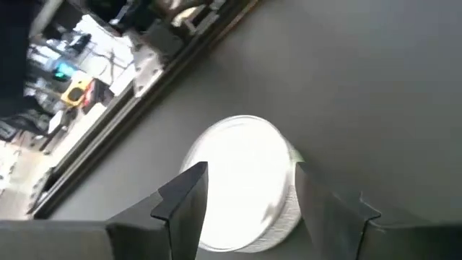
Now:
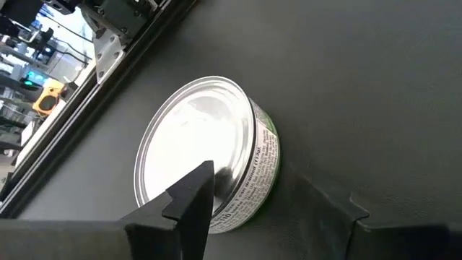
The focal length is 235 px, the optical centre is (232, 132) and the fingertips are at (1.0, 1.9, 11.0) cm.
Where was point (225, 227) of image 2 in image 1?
[257, 249]
